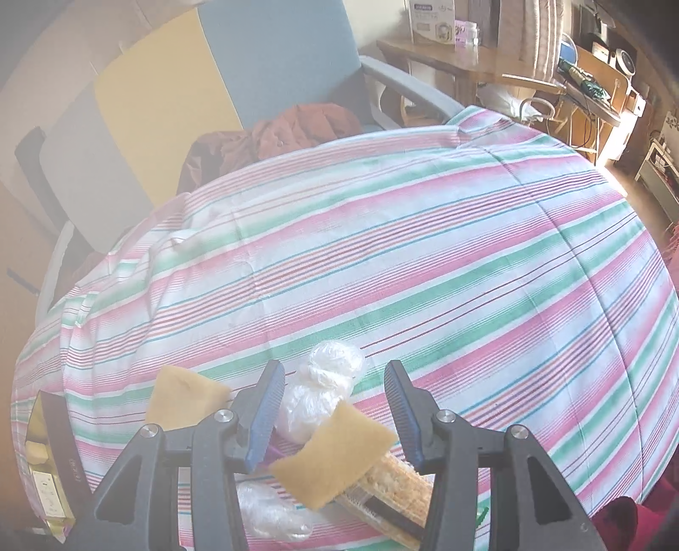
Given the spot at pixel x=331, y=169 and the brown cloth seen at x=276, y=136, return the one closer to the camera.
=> Pretty sure it's the spot at pixel x=331, y=169.
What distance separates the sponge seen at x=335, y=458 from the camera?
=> 11.1 centimeters from the camera.
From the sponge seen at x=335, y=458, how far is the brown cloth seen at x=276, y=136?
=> Estimated: 43.0 centimeters.
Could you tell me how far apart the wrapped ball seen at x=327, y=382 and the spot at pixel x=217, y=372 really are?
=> approx 11.3 centimeters
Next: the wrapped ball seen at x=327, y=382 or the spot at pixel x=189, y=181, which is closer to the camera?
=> The wrapped ball seen at x=327, y=382 is in front.
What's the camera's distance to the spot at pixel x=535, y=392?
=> It's 15.3 centimeters away.
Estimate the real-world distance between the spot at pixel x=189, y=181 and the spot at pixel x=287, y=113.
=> I'd say 23.3 centimeters.
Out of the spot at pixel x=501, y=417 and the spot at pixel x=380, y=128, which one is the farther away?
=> The spot at pixel x=380, y=128 is deeper.
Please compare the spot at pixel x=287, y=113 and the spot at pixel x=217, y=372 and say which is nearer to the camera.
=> The spot at pixel x=217, y=372, it seems.
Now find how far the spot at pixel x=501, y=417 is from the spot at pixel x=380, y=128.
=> 78.8 centimeters
